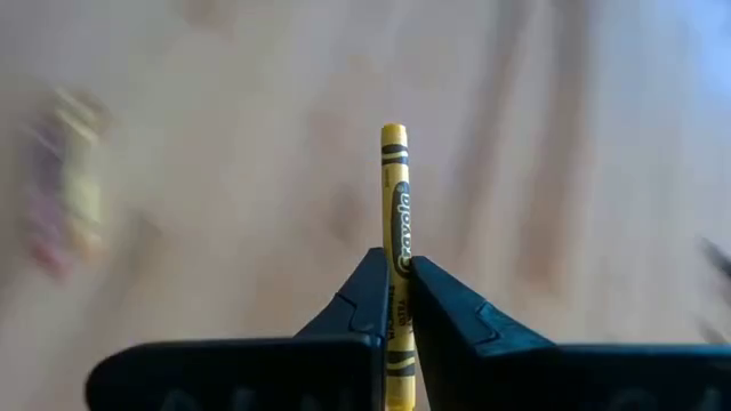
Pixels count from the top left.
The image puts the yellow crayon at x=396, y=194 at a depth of 10.6 cm.
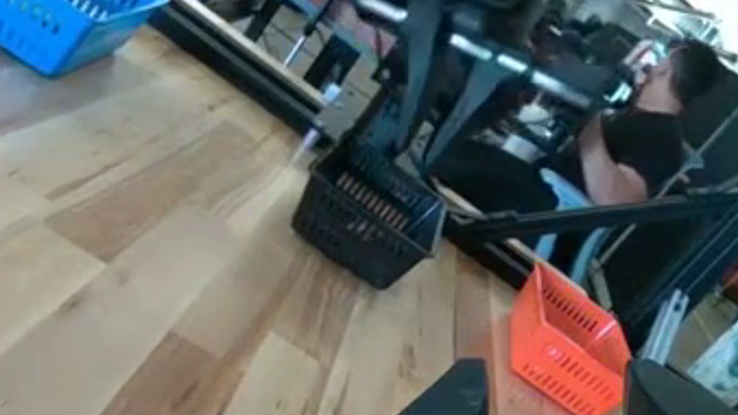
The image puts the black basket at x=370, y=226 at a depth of 53.9 cm.
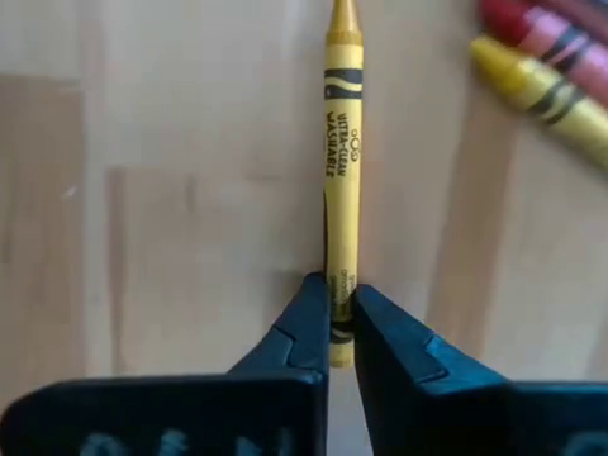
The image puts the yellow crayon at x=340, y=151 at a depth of 9.0 cm.
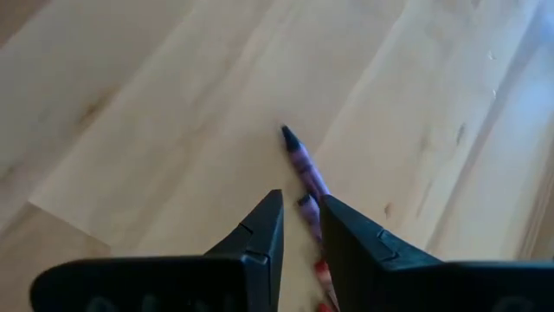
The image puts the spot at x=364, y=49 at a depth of 16.3 cm.
